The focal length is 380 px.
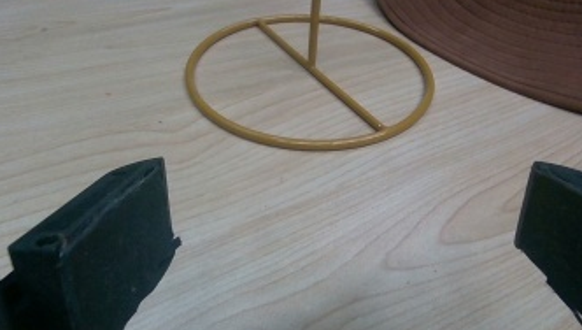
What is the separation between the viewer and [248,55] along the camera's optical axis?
0.270 metres

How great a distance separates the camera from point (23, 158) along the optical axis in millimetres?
190

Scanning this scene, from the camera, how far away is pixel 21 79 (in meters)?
0.241

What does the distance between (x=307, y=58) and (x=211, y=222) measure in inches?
5.40

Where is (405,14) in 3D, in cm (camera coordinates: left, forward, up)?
(-9.2, 30.1, 12.1)

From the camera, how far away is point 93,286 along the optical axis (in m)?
0.066

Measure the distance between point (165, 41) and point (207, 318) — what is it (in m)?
0.216

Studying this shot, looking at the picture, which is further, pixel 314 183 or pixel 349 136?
pixel 349 136

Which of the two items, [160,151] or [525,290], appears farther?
[160,151]

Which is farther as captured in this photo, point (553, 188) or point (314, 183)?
point (314, 183)

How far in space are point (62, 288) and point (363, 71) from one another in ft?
0.760

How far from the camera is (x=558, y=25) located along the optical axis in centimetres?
22.9

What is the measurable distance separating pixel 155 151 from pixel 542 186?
0.553ft

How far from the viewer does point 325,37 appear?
29.3 centimetres

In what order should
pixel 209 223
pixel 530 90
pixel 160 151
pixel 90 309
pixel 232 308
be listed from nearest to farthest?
1. pixel 90 309
2. pixel 232 308
3. pixel 209 223
4. pixel 160 151
5. pixel 530 90

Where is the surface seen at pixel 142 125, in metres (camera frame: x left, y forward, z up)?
(0.080, 0.211, 0.022)

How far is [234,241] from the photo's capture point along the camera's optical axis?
158 mm

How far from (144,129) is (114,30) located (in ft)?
0.425

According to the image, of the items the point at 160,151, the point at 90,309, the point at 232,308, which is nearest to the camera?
the point at 90,309

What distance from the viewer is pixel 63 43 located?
0.277m

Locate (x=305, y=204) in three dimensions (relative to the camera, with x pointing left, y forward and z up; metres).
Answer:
(-0.007, 0.173, -0.018)

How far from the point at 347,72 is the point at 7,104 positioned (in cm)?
20.4

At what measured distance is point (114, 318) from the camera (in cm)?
7.2
